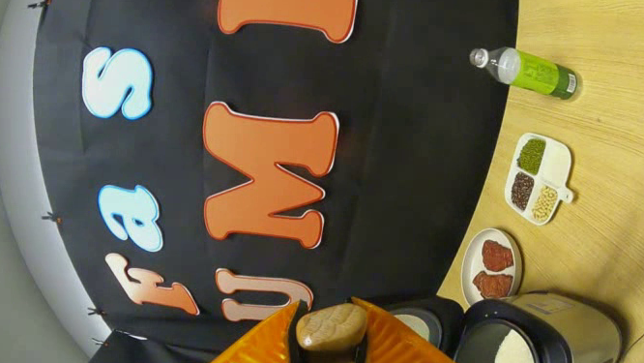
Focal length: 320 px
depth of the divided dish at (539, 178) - 0.484m
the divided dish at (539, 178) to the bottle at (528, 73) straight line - 0.240m
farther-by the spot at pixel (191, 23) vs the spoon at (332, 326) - 0.455m
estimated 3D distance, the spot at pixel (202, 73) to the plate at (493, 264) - 0.815m
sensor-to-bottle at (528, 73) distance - 0.362m
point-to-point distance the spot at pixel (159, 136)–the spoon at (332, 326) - 0.724m
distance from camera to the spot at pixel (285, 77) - 0.626m
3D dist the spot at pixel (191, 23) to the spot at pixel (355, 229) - 0.697m
